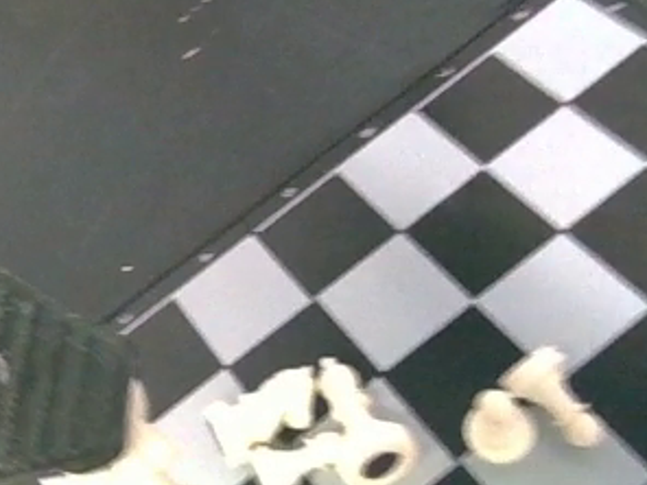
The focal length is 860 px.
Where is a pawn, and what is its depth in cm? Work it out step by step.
Location: (499, 431)
Endpoints: (473, 402), (519, 457)
Span in pixels = √((519 − 473)² + (457 − 402)²) = 72 px
Real span ≈ 1.7 cm
Distance = focal length × real span ÷ span in pixels = 860 × 1.7 ÷ 72 = 20.3 cm
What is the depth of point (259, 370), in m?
0.244
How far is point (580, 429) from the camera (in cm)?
20.2
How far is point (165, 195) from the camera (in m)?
0.307
